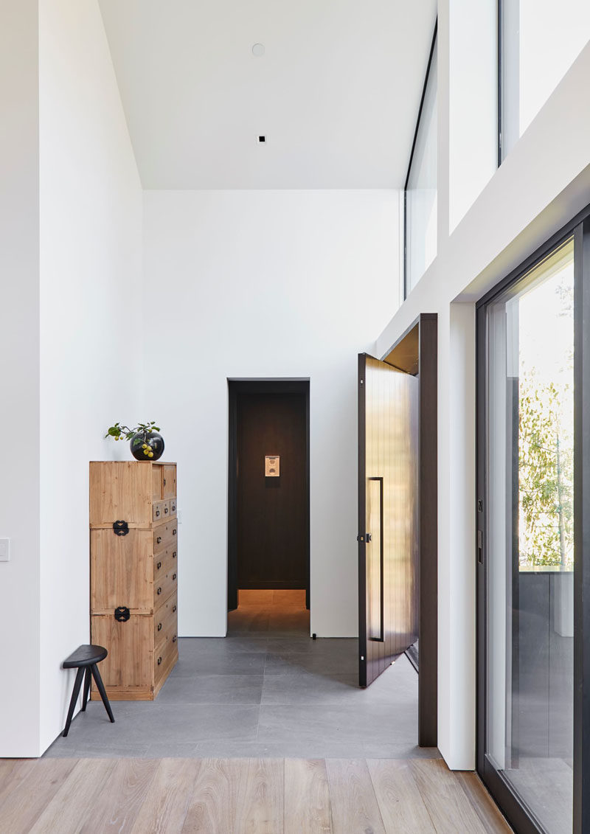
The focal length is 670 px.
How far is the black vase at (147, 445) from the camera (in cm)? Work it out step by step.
Endpoints: (129, 445), (164, 445)
Actual size ≈ 21.9 cm
Size in the image = 164 - 129 = 35 px
Depth = focal length * actual size / size in the image = 670 * 21.9 / 35 = 419.2 cm
